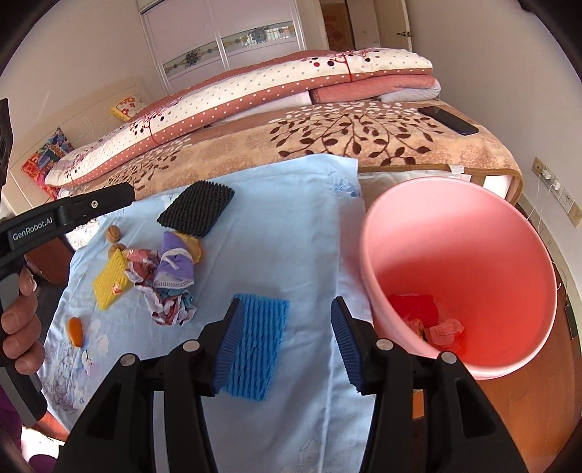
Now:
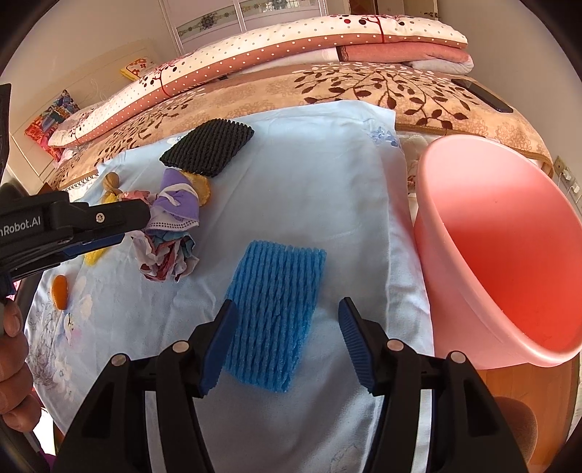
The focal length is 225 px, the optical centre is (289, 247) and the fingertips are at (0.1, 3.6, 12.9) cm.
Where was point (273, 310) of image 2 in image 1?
[252, 343]
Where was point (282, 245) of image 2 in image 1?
[256, 295]
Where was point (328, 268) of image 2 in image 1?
[291, 313]
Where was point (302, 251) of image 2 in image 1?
[272, 300]
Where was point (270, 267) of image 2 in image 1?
[248, 312]
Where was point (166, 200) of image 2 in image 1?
[168, 265]
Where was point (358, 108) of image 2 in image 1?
[323, 162]
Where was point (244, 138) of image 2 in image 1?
[226, 199]
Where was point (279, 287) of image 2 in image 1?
[255, 327]
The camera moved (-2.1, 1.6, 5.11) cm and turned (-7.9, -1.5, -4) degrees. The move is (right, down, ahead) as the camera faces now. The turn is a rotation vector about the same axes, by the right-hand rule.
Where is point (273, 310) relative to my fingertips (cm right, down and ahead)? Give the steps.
Match in image 1: (252, 343)
Lens distortion: too large to triangulate
Estimated depth ≈ 12.3 cm
Right of the camera ≈ -0.9 cm
Down from the camera ≈ 3.6 cm
From the fingertips = (right, down, depth) - fingertips = (-0.9, 3.6, 12.3) - (0.1, 3.6, 12.9) = (-1.0, 0.0, -0.6) cm
Between the fingers? yes
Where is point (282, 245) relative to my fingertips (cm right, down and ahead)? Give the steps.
Match in image 1: (256, 295)
Lens distortion: small
Corrected for the turn = (256, 295) rotated by (7.9, 1.5, 4) degrees = (260, 261)
Shift in x = 260 - 282 = -22 px
Pixels from centre = 260 - 289 = -29 px
Depth = (focal length × move right - pixels from centre × move ahead) / shift = (225 × (-2.1) - (-29) × 5.11) / (-22) = (-472.5 - (-148.19)) / (-22) = -324.31 / (-22) = 14.7 cm
Right of the camera = (x - centre x) × depth / focal length = (282 - 289) × 14.7 / 225 = -0.5 cm
Down from the camera = (y - centre y) × depth / focal length = (245 - 247) × 14.7 / 225 = -0.1 cm
From the fingertips = (right, down, depth) - fingertips = (-0.5, -0.1, 14.7) - (0.1, 3.6, 12.9) = (-0.6, -3.7, 1.8) cm
Between the fingers? no
